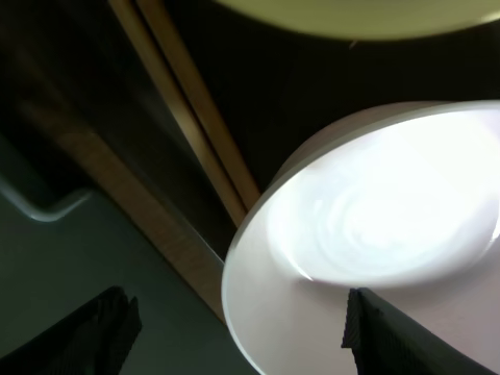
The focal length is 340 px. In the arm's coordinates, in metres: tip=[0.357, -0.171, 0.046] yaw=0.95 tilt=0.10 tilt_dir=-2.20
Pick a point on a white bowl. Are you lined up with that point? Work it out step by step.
White bowl: pixel (477, 295)
Spot straight below the gripper: (234, 280)
Error right in the picture ≈ 0.095 m
Error up in the picture ≈ -0.025 m
Picture right, in the arm's axes = (cos(yaw), sin(yaw)) = (cos(0.95), sin(0.95)) = (0.582, 0.813)
Picture up, in the arm's axes = (-sin(yaw), cos(yaw)) = (-0.813, 0.582)
Move = error right × picture right + error up × picture up = 0.095 × (0.582, 0.813) + (-0.025) × (-0.813, 0.582) = (0.076, 0.063) m
New position = tip + move = (0.357, -0.171) + (0.076, 0.063) = (0.433, -0.108) m
Length of the move = √(0.076² + 0.063²) = 0.099 m
Lined up (within 0.02 m)? 0.099 ≥ 0.02, so no
